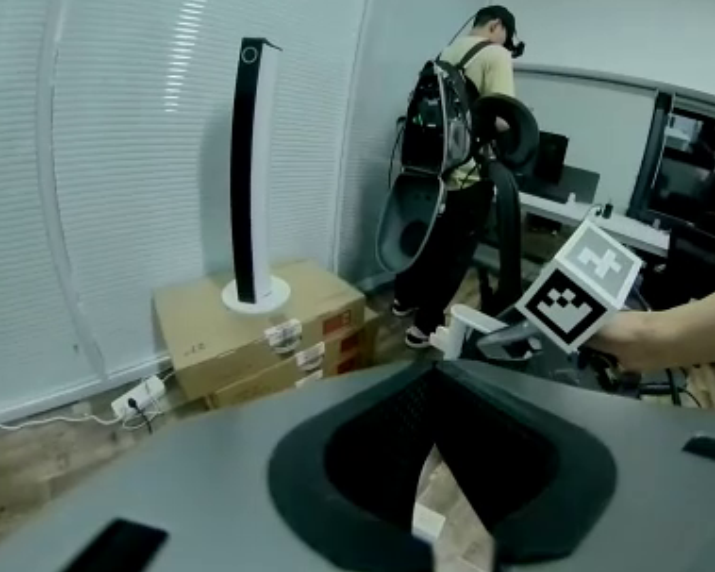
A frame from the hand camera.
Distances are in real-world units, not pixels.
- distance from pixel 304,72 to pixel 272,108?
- About 39 centimetres.
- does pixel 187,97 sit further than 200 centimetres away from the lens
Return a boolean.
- False
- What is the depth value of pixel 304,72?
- About 99 centimetres.
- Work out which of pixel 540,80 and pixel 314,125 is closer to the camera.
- Pixel 314,125.
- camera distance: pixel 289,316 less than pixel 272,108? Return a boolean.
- False
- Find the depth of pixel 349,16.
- About 93 centimetres.
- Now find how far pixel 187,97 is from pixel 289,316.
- About 81 centimetres.
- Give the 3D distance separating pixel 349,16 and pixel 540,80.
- About 165 centimetres.
